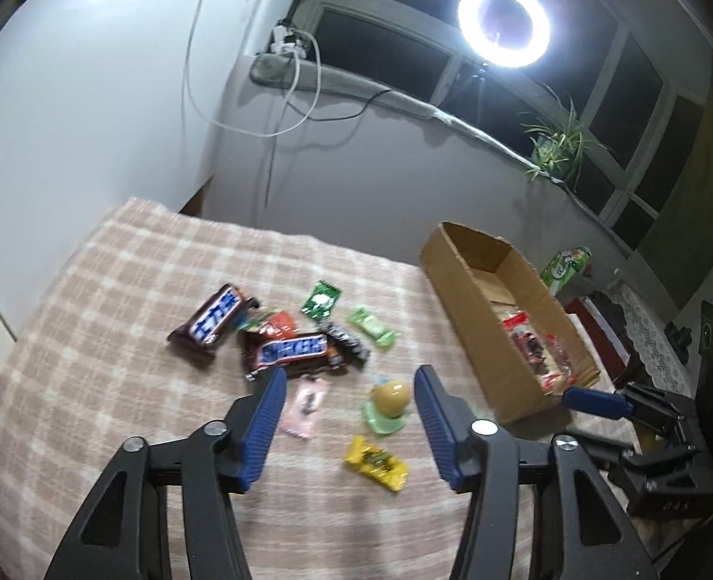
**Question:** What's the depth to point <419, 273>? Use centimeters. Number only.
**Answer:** 37

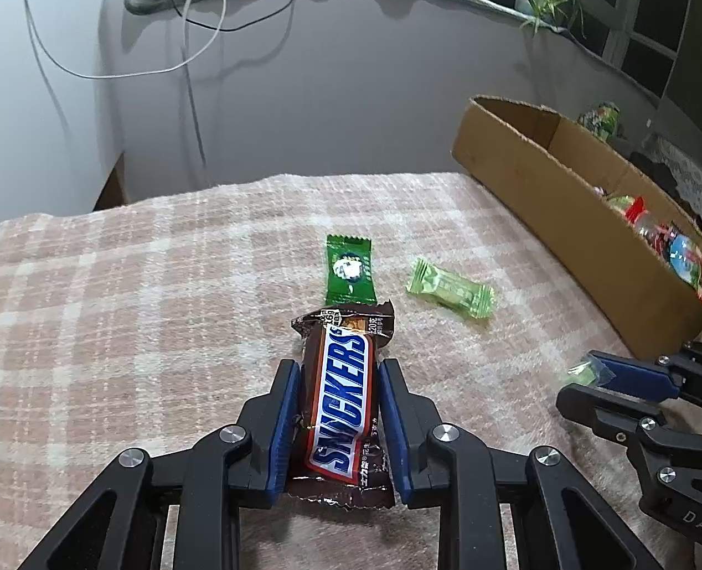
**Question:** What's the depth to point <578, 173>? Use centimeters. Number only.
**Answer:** 31

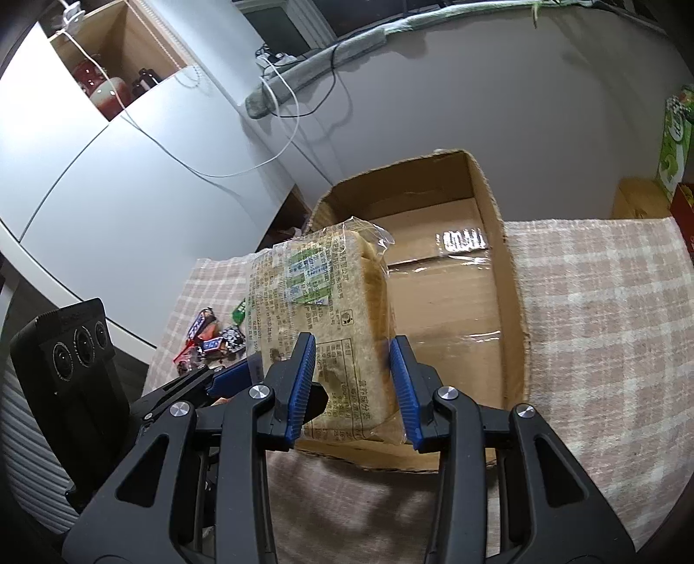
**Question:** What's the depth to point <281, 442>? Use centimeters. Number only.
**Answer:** 6

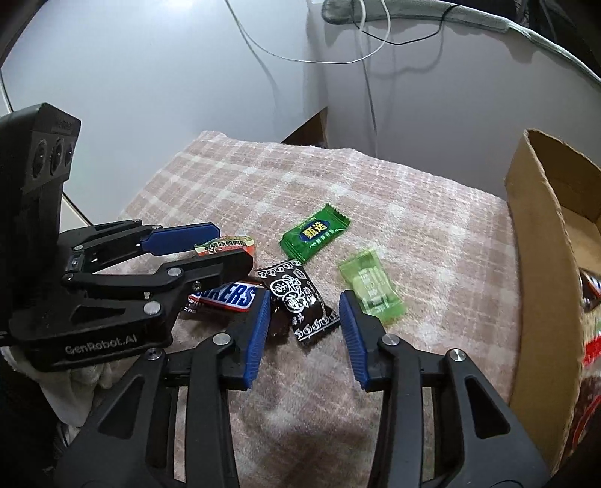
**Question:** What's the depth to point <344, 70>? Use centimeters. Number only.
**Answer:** 47

